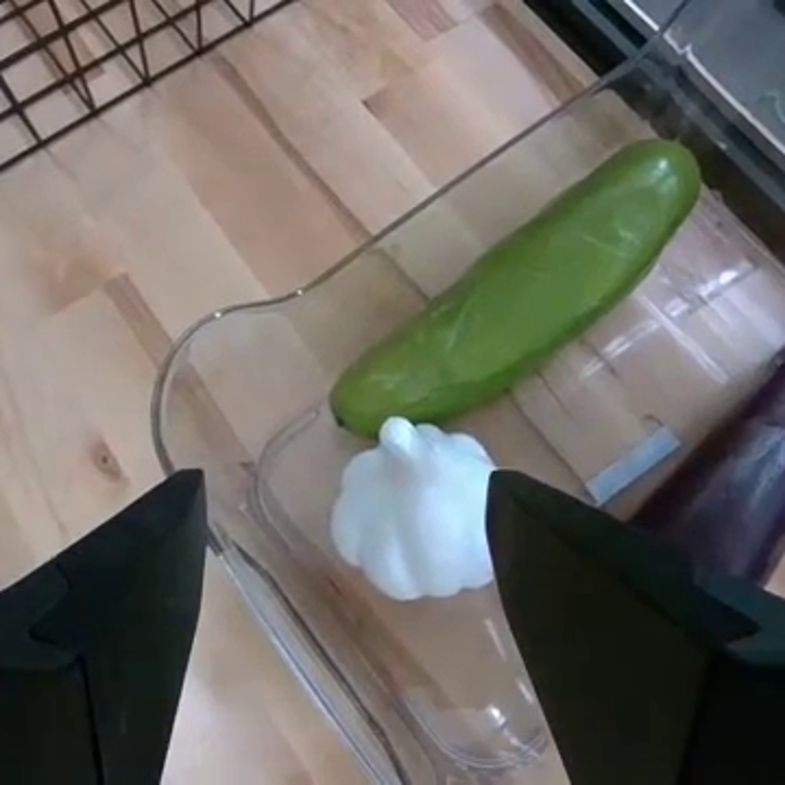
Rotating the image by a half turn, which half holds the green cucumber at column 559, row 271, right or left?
left
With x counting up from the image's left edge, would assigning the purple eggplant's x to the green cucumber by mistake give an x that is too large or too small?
too large
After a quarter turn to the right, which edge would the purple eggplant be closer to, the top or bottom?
bottom
